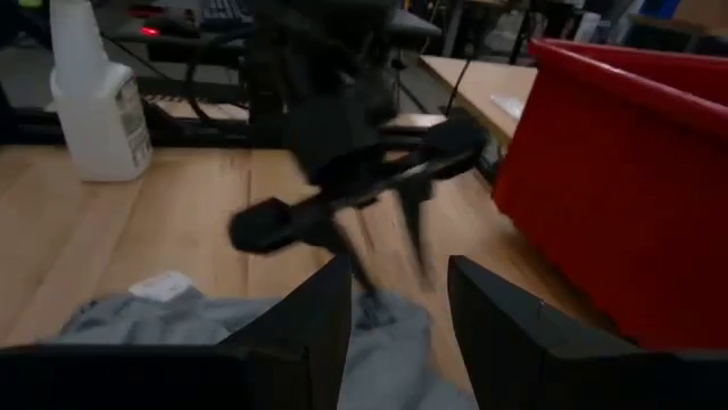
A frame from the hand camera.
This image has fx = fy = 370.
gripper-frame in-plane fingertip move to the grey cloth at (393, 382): right by 0.9 centimeters, down by 15.8 centimeters
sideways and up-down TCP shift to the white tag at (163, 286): left by 19.6 centimeters, down by 13.0 centimeters
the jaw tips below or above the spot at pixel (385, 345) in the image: above
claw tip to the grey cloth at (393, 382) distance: 19.3 centimeters
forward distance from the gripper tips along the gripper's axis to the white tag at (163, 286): 19.2 centimeters
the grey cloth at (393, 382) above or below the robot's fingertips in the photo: below
